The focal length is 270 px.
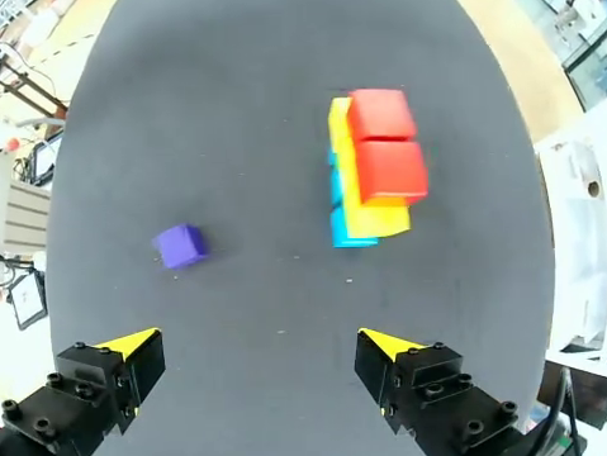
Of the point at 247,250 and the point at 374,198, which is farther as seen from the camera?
the point at 247,250

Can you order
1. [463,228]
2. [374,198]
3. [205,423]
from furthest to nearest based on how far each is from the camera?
[463,228]
[205,423]
[374,198]

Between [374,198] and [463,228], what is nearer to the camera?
[374,198]

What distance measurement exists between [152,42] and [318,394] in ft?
1.556

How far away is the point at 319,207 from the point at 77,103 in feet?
1.184

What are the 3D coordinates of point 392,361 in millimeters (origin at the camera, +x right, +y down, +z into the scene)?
(30, 42, 76)

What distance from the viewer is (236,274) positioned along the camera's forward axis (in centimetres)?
22.6

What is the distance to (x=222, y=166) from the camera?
24.0 cm

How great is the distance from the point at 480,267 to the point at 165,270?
1.053 feet

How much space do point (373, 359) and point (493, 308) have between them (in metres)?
0.242

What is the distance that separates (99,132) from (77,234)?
12.7cm

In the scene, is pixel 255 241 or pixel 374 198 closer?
pixel 374 198

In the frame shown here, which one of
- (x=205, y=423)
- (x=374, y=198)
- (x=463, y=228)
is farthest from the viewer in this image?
(x=463, y=228)

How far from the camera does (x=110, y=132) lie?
0.240 m

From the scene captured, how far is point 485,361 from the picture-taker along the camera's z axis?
22.7 centimetres

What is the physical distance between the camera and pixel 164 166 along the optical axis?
9.33 inches

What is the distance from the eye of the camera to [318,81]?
0.858 ft

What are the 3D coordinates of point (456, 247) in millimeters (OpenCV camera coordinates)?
(158, 18, 243)

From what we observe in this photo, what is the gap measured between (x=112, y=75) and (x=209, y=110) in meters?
0.183

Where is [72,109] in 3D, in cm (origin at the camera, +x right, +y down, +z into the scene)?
(-31.3, -17.5, 24.2)

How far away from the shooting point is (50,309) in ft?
0.665

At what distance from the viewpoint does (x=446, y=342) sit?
22.8 centimetres

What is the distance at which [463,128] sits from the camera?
26.5 centimetres
